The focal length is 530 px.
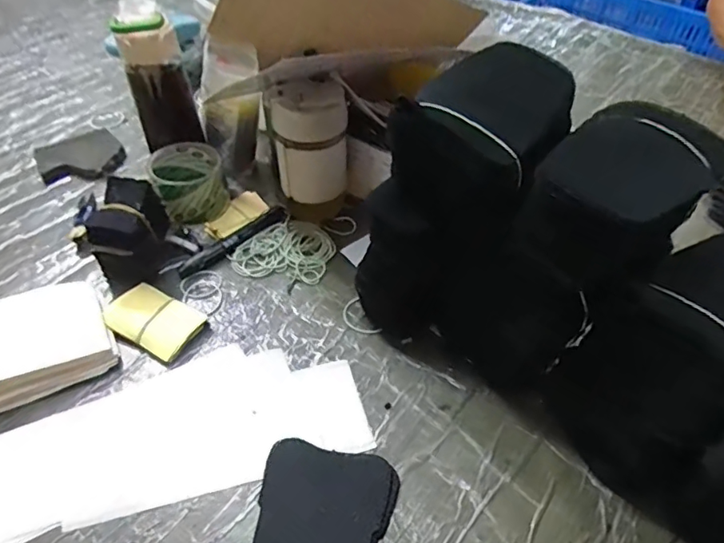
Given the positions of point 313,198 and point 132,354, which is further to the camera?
point 313,198

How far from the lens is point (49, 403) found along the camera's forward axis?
0.488 meters

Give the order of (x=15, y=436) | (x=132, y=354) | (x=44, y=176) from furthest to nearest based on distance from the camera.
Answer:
(x=44, y=176)
(x=132, y=354)
(x=15, y=436)

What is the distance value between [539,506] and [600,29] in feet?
2.836

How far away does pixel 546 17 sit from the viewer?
3.305 feet

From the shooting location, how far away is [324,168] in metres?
0.605

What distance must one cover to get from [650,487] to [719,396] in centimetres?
10.8

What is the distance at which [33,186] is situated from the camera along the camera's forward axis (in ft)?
2.294

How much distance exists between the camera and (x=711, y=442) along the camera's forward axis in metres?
0.343

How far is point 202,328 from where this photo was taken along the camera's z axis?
54.1 centimetres

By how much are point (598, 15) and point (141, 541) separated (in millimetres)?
1712

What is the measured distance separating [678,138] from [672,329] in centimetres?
13.4

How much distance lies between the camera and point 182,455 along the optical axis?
458 mm

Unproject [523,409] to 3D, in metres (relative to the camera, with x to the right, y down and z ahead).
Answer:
(0.147, 0.126, 0.484)

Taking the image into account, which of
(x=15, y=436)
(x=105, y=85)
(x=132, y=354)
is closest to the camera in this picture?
(x=15, y=436)

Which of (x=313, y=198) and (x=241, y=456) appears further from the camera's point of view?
(x=313, y=198)

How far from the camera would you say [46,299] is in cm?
53.7

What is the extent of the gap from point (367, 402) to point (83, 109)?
675 millimetres

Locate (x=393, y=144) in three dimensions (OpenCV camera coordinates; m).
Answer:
(0.025, -0.098, 0.412)

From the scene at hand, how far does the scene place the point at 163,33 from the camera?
575 mm

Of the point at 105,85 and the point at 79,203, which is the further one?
the point at 105,85

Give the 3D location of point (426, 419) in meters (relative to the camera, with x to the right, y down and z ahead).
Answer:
(0.059, 0.136, 0.487)

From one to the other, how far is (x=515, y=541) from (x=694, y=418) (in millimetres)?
165
